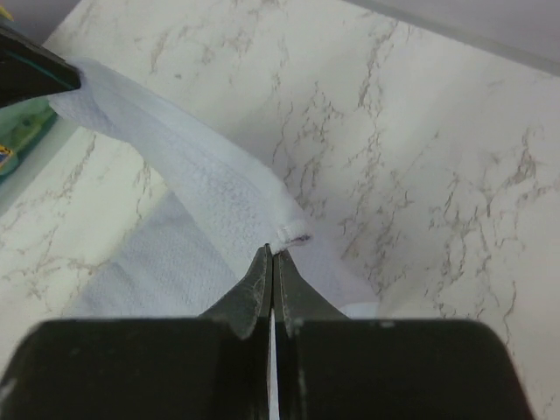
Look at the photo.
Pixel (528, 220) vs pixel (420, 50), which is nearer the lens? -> Pixel (528, 220).
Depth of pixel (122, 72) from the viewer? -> Around 45.3 cm.
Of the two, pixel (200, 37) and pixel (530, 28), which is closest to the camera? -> Pixel (530, 28).
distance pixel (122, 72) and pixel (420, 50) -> Around 36.8 cm.
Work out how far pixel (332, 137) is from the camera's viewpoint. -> Around 32.4 cm.
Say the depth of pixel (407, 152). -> Around 29.6 cm.
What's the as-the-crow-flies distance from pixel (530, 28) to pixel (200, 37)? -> Around 34.5 cm.
